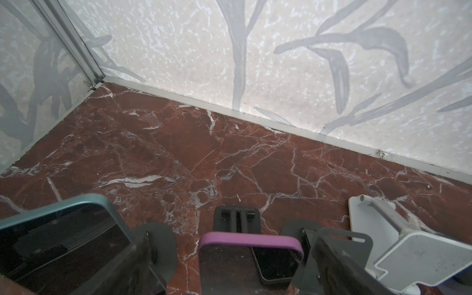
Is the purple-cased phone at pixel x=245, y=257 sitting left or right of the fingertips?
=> That's right.
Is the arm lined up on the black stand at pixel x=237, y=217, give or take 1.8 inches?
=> no
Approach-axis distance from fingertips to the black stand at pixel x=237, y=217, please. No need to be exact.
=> Roughly 10 centimeters.
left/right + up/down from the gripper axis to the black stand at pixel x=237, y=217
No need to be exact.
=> Shift 1 centimeter to the right and 9 centimeters down.
